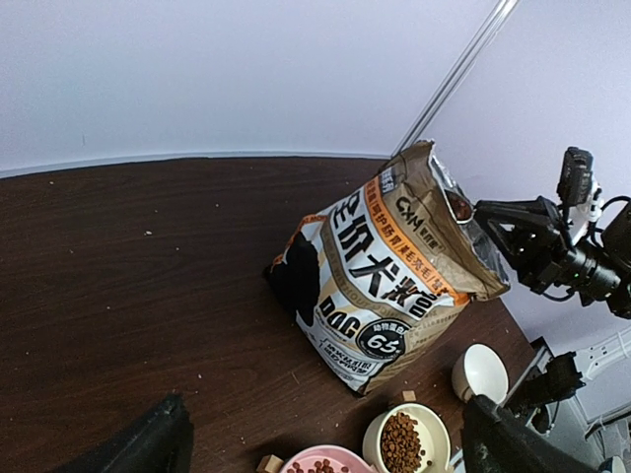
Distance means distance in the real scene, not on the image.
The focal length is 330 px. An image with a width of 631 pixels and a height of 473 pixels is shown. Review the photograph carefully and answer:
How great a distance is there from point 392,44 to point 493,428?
78.7 cm

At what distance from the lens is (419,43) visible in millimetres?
688

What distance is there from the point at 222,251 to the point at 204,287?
0.244ft

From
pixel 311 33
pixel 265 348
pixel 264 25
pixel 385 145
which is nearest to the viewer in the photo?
pixel 265 348

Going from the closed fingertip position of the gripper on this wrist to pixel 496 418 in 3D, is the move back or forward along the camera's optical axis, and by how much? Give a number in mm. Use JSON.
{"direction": "back", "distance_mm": 19}

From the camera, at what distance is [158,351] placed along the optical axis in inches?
14.60

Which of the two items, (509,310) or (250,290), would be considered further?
(509,310)

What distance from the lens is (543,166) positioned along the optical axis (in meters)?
0.697

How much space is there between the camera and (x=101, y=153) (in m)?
0.510

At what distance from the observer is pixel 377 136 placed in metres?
0.912

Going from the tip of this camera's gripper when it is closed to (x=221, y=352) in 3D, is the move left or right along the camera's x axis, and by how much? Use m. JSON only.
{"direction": "left", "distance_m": 0.136}

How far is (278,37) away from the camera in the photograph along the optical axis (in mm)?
525

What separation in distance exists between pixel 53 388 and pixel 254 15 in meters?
0.626

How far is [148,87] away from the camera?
0.470 metres

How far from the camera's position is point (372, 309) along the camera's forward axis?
1.121 feet

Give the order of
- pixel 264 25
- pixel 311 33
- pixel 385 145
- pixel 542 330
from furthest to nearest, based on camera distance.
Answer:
pixel 385 145
pixel 542 330
pixel 311 33
pixel 264 25

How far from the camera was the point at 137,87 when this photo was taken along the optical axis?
0.458m

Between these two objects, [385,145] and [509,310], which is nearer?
[509,310]

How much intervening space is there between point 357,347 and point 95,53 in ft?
1.870

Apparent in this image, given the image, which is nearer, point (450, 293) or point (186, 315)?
point (450, 293)

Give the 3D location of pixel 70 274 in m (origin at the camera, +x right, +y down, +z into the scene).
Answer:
(-0.352, 0.039, 0.368)

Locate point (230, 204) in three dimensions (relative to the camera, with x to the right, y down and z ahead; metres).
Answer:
(-0.169, -0.076, 0.581)

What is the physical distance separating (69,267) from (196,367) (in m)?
0.232

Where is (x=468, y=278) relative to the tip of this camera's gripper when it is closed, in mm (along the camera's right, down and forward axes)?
(151, -19, 232)

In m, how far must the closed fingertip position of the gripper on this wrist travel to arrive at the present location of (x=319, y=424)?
0.360

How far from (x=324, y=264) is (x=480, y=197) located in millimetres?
681

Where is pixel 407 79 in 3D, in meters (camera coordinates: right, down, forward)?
(0.219, -0.437, 0.775)
